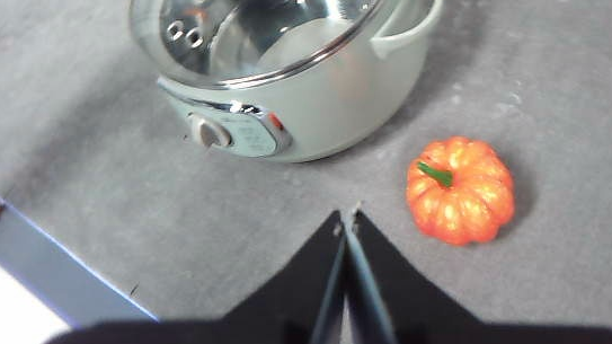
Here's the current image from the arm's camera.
<question>is the pumpkin thinner than 0.05m across</question>
<answer>no</answer>
<question>How far back from the lens is the pumpkin in meters? No need to be exact. Digits only.</question>
<answer>0.37</answer>
